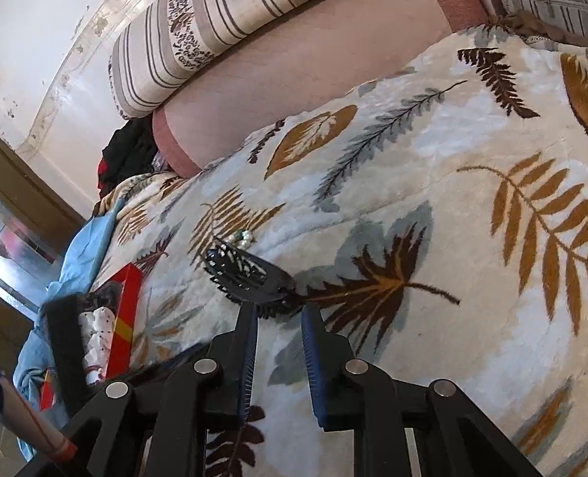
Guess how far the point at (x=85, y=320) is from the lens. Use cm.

33.7 cm.

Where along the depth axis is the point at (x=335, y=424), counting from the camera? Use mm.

68 mm.

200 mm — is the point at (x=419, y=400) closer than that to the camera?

Yes.

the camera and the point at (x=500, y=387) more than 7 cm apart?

Yes.

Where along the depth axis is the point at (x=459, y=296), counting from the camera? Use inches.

6.3 in.

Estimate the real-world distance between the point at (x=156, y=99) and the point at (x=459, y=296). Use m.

0.658 m.

